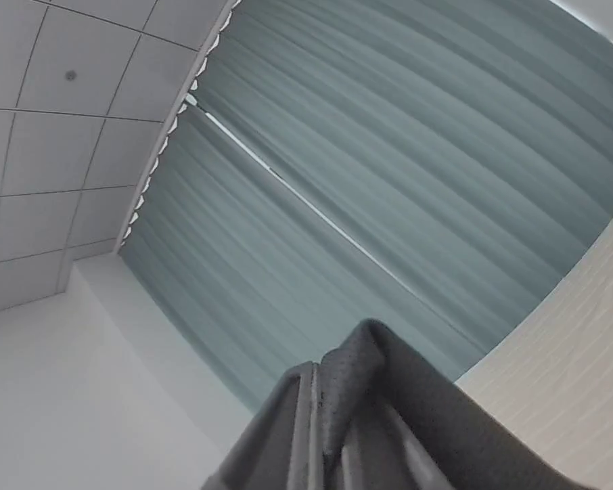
[request] Estimate the distance that separates point (316, 235) and point (220, 42). Use m.
[reply] I get 1.52 m.
[request] What's the depth of point (97, 254) in this frame? Use m.
[reply] 2.93 m or so.
[request] How far is point (499, 282) away from point (442, 180)? Use m.
[reply] About 0.63 m.
